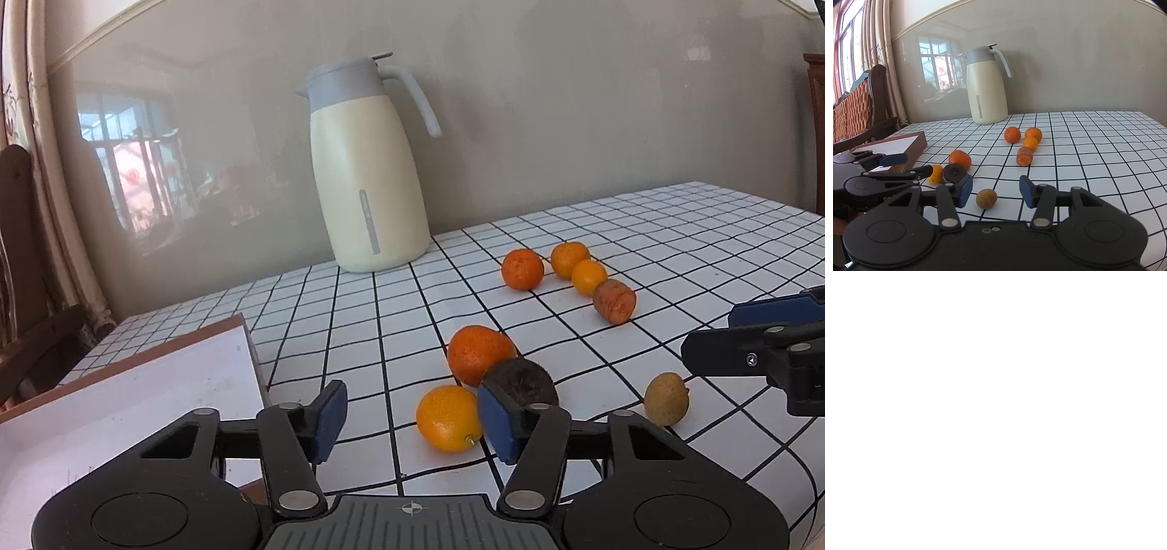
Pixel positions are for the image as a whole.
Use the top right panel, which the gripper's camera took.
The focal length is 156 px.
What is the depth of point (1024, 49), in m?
0.51
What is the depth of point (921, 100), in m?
0.73
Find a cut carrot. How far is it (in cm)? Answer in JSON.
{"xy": [1024, 159], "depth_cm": 26.0}
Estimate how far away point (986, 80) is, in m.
0.47
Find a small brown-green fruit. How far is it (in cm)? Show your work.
Position in the image: (986, 199)
Opposite edges: (976, 194), (995, 203)
Apparent size = sqrt((995 - 976)**2 + (203 - 194)**2) = 21 px
Physical size ~ 2.6 cm
Distance from the camera = focal length * physical size / apparent size = 156 * 2.6 / 21 = 19.3 cm
